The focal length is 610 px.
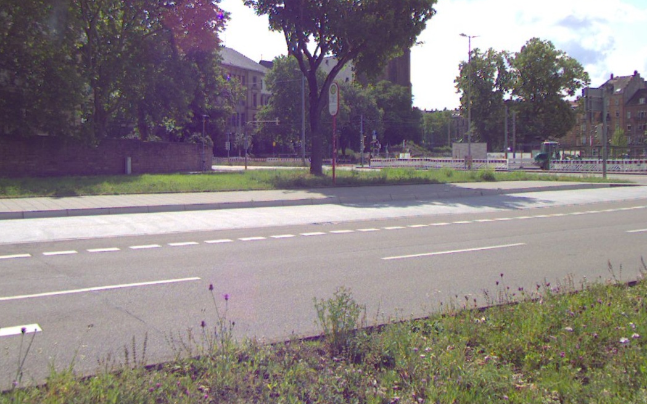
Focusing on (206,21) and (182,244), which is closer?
(182,244)

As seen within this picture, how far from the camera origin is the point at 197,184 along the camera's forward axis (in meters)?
19.0

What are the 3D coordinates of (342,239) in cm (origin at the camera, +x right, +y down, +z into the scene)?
(28, 58, 1039)

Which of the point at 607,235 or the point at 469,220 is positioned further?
the point at 469,220

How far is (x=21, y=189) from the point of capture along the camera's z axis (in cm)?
1586

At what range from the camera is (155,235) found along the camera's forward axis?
34.3 feet

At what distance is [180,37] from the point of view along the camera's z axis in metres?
37.6

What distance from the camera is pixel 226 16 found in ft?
125

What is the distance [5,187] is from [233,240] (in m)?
9.42

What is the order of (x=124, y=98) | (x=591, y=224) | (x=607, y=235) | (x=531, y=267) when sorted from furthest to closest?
1. (x=124, y=98)
2. (x=591, y=224)
3. (x=607, y=235)
4. (x=531, y=267)

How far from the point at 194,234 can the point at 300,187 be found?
28.3 ft

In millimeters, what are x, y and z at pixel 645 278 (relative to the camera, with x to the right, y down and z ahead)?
(3122, 693, 6602)

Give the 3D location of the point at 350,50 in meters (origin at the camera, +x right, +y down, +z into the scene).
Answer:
(1.19, -6.42, 26.78)

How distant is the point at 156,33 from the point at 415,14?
15773 mm

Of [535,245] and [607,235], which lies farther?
[607,235]

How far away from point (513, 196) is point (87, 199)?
12960mm

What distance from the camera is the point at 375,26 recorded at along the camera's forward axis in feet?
83.6

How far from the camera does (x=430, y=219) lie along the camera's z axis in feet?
44.9

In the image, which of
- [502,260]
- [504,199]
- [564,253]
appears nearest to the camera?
[502,260]

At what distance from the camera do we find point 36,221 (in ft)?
39.5

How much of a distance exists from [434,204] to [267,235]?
7.73 meters

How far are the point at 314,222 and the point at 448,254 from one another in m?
4.66

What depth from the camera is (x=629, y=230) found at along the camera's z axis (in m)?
11.6
